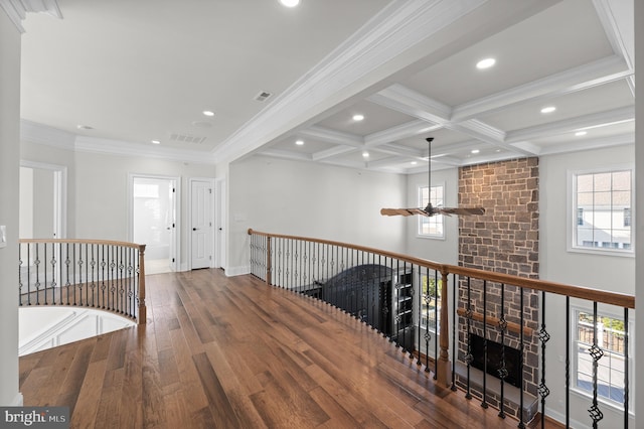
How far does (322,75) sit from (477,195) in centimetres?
590

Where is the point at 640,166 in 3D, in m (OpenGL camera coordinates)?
(1.32, 0.20, -1.13)

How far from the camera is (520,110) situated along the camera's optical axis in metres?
3.76

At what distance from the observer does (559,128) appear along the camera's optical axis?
13.8 feet

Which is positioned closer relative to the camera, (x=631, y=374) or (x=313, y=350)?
(x=313, y=350)

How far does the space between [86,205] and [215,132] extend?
2908 mm

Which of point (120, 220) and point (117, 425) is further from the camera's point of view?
point (120, 220)

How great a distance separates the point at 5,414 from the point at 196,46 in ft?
9.31

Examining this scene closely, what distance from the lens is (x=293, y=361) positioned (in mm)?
2504

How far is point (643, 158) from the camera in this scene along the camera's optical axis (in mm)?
1115

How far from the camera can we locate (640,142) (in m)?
1.12

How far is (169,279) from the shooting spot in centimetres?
531

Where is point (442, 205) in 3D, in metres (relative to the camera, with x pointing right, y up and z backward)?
(3.49, 0.25, -7.89)

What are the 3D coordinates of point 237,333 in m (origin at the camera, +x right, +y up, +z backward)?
(-0.94, -1.33, -3.03)

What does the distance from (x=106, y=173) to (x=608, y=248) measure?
961 centimetres

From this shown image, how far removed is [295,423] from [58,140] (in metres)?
5.98

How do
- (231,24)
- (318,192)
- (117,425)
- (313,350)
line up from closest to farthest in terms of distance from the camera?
(117,425), (231,24), (313,350), (318,192)

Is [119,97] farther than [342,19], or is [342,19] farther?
[119,97]

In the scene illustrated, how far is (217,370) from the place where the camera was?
2354mm

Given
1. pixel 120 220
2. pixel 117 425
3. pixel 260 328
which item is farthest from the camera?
pixel 120 220

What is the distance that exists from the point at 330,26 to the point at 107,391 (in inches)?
129

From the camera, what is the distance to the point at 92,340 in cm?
284

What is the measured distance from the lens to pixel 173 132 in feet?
15.7
